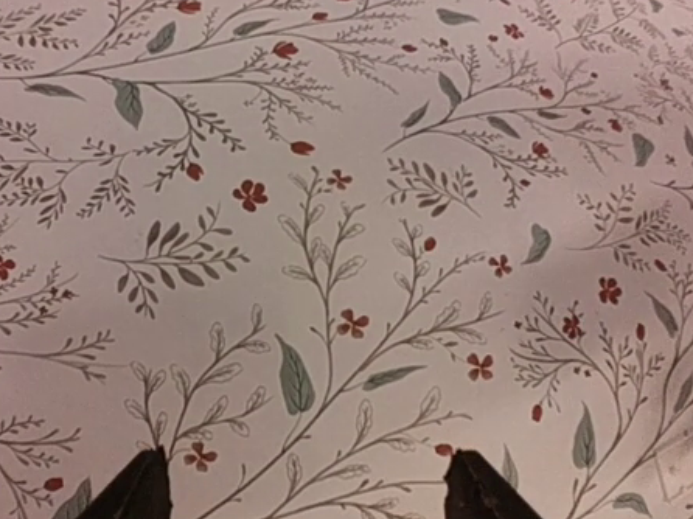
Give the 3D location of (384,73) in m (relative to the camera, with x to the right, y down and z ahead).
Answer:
(0.024, -0.111, 0.304)

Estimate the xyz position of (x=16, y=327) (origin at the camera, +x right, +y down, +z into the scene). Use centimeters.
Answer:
(-14.5, 3.3, 20.3)

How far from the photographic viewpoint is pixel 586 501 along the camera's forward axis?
8.52 inches

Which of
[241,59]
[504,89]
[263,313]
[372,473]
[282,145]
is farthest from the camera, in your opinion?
[504,89]

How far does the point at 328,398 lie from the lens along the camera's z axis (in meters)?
0.218

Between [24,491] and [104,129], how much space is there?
0.600ft

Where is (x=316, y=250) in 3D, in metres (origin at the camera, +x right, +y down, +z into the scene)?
(-0.014, -0.004, 0.247)

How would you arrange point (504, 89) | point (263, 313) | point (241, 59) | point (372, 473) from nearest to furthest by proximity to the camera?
point (372, 473), point (263, 313), point (241, 59), point (504, 89)

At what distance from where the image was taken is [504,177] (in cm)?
28.6

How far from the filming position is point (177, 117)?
0.868 feet

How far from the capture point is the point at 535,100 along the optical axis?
319 millimetres

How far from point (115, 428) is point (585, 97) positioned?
0.345 meters

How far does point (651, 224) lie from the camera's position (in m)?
0.294

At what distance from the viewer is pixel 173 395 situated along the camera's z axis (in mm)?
207

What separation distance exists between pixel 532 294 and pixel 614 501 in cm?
11.3

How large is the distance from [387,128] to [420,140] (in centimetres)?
1.9

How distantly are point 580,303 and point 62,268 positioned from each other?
255 mm

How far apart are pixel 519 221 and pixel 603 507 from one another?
15.4 cm

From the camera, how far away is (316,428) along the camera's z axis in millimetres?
212

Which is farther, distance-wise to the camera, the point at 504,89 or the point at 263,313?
the point at 504,89

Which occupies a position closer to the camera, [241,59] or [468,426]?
[468,426]

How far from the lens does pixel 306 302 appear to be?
235mm

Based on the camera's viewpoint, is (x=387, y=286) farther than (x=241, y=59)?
No
